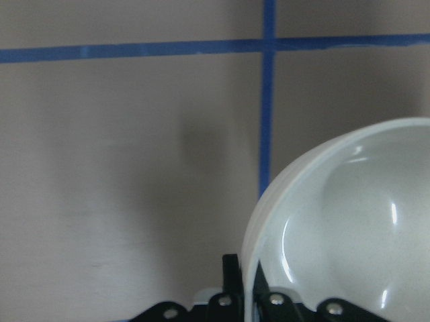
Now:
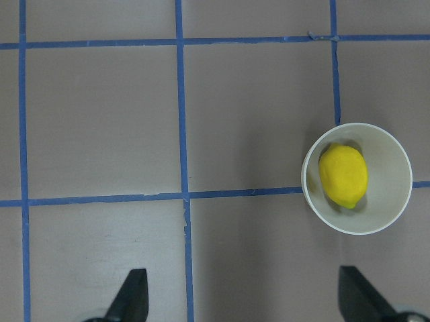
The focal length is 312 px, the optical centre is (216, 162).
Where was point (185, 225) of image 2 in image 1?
out of view
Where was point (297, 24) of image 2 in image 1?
out of view
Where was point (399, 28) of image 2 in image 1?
out of view
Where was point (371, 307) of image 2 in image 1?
on the gripper
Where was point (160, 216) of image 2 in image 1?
out of view
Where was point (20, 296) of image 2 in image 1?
out of view
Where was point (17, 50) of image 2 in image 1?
out of view
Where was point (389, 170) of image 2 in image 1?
out of view
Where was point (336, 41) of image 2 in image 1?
out of view
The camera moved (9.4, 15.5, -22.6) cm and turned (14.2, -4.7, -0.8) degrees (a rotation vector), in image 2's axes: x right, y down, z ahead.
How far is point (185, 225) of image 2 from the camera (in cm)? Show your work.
Same point in image 1: out of view, so can't triangulate
Depth by eye ~ 47.6 cm
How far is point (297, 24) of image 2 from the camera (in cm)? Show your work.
Same point in image 1: out of view, so can't triangulate
Depth by eye ~ 49.5 cm
